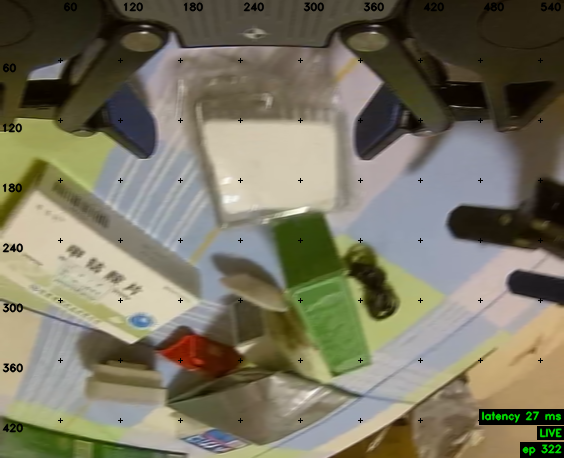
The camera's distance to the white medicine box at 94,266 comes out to 208 millimeters.
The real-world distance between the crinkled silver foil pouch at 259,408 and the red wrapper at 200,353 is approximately 66 millimeters.
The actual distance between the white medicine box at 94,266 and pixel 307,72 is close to 160 millimeters.
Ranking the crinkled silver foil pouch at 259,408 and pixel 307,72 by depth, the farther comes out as the crinkled silver foil pouch at 259,408.
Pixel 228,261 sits 265 millimeters from the camera.
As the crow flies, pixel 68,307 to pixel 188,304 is 82 millimeters.
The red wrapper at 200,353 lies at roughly 304 millimeters from the camera.
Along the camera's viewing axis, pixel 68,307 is 226 millimeters out.
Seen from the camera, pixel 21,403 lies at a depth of 349 millimeters.
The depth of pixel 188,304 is 243 millimeters.
